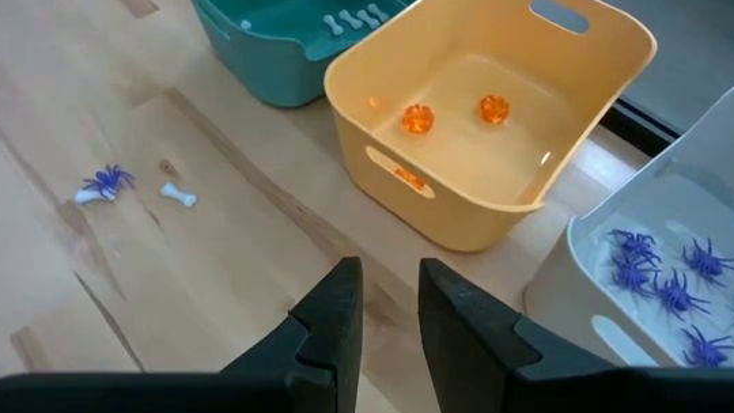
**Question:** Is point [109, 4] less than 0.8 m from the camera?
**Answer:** yes

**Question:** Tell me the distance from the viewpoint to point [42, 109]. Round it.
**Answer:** Estimated at 0.33 m.

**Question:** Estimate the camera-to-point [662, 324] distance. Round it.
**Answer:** About 0.27 m from the camera.

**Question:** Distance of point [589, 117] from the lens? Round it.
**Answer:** 0.33 m from the camera.

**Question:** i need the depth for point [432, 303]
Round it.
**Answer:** 0.09 m from the camera.

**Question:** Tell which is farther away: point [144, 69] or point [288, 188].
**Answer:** That would be point [144, 69].

